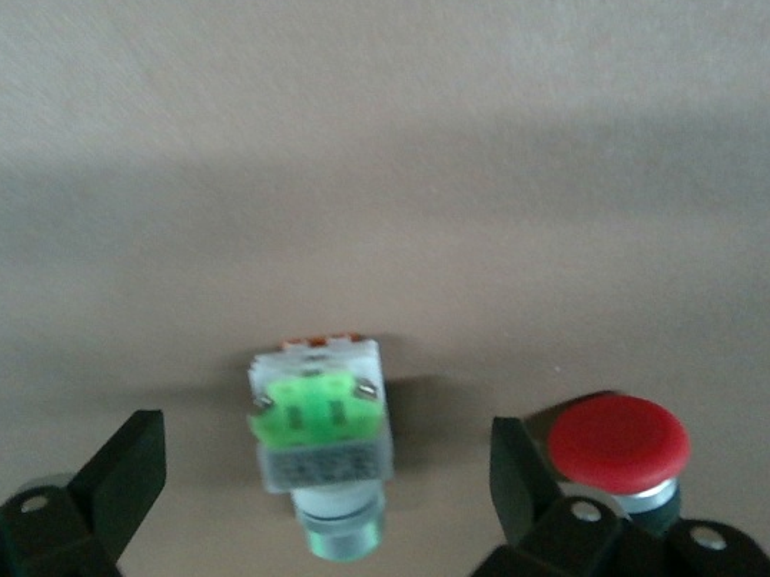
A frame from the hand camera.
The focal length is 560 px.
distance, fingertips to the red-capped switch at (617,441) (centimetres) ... 8.4
